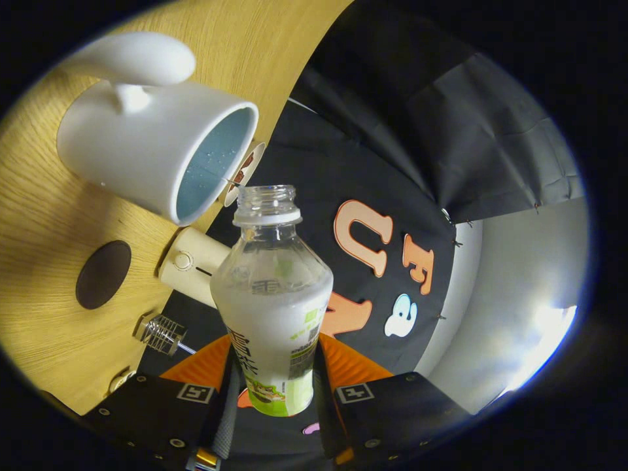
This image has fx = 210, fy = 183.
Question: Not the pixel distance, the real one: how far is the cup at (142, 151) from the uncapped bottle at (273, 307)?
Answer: around 8.3 cm

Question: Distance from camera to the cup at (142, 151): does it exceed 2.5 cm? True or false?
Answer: true

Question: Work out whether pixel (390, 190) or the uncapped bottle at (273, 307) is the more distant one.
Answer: pixel (390, 190)

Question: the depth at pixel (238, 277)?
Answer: around 8.0 cm

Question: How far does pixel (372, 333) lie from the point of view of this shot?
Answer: around 76.2 cm

